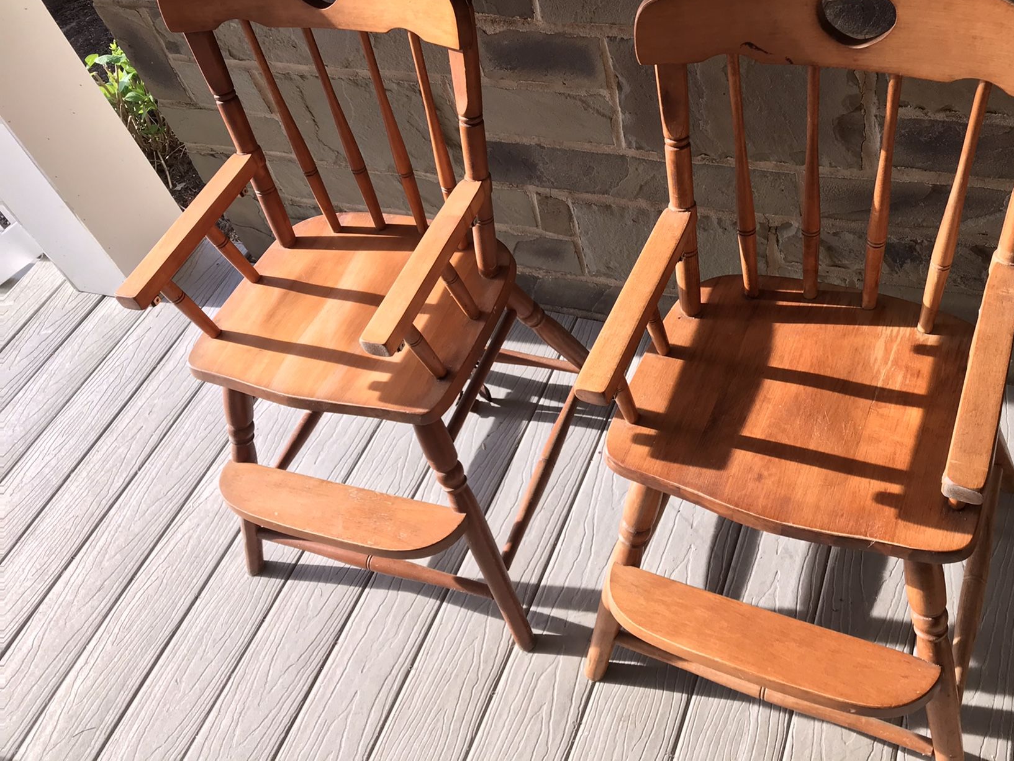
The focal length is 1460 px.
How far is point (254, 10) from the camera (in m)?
1.56
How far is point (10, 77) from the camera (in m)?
1.96
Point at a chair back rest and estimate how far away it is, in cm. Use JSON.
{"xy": [905, 46], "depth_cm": 133.0}
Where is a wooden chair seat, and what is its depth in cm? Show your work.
Pixel: (804, 419)
Endpoints: (632, 379), (947, 451)
Apparent size = √((947 - 632)² + (451 - 379)²) = 323 px
Physical size ≈ 32.1 cm
Distance = focal length · physical size / apparent size = 1460 · 32.1 / 323 = 145.1 cm
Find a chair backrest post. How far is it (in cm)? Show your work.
Pixel: (681, 172)
Endpoints: (671, 64), (693, 315)
Apparent size = √((693 - 671)² + (315 - 64)²) = 252 px
Physical size ≈ 24.9 cm
Distance = focal length · physical size / apparent size = 1460 · 24.9 / 252 = 144.3 cm
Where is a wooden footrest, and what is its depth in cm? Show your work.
Pixel: (769, 647)
Endpoints: (605, 594), (929, 697)
Apparent size = √((929 - 605)² + (697 - 594)²) = 340 px
Physical size ≈ 33.1 cm
Distance = focal length · physical size / apparent size = 1460 · 33.1 / 340 = 142.1 cm
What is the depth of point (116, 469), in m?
2.01
